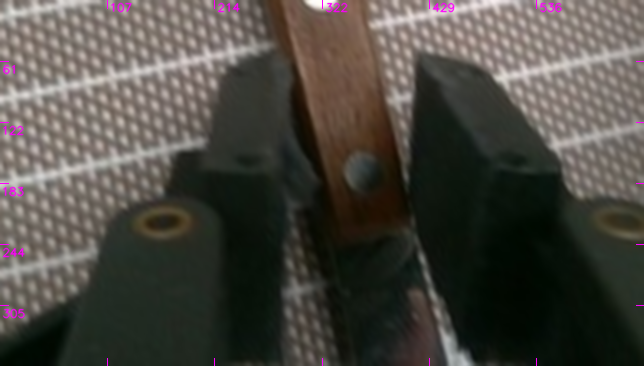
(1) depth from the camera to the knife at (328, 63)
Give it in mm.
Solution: roughly 94 mm
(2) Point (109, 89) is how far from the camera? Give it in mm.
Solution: roughly 108 mm
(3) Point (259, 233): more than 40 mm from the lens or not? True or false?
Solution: true
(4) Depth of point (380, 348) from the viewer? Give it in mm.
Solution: roughly 102 mm
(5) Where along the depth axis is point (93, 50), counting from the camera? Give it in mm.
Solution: roughly 108 mm
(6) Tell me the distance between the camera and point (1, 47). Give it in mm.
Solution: roughly 106 mm
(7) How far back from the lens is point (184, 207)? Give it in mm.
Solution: roughly 73 mm
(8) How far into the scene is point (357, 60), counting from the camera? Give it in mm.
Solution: roughly 95 mm
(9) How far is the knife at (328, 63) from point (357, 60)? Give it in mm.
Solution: roughly 4 mm
